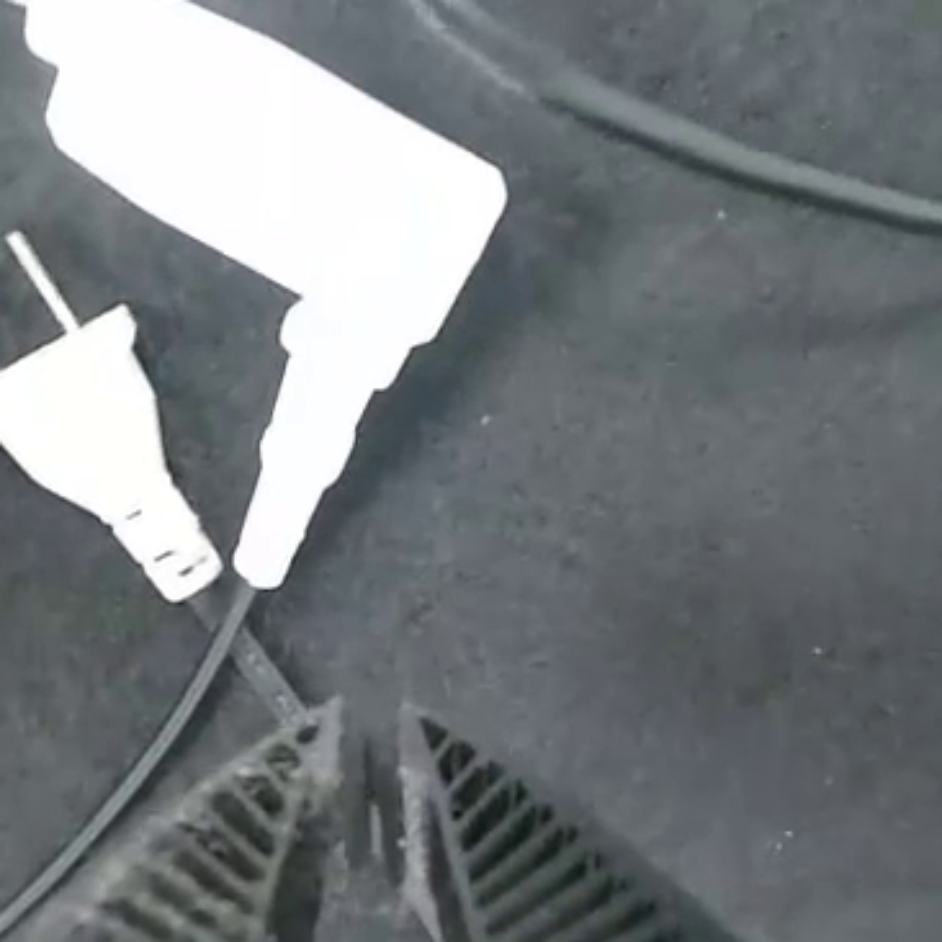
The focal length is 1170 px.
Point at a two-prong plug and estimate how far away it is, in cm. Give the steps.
Location: (75, 413)
Edge pixels: (6, 450), (156, 396)
Size in pixels = sqrt((156 - 6)**2 + (450 - 396)**2) = 159 px
Physical size ~ 2.2 cm
Depth = focal length * physical size / size in pixels = 1170 * 2.2 / 159 = 16.2 cm
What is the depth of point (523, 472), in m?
0.168
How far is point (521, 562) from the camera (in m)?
0.173
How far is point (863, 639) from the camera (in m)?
0.181
